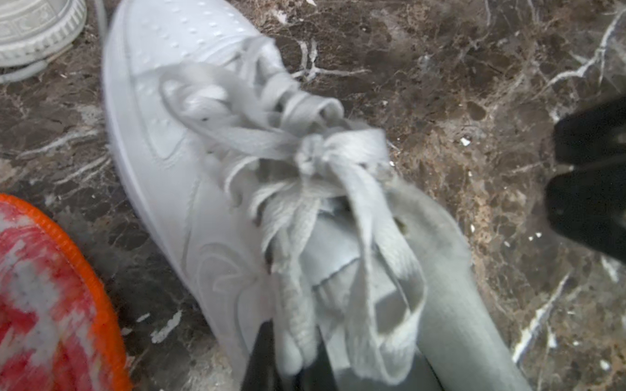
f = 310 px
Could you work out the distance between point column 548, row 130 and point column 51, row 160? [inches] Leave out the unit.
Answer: 14.3
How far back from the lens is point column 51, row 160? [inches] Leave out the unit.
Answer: 6.3
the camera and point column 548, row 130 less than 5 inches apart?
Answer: no
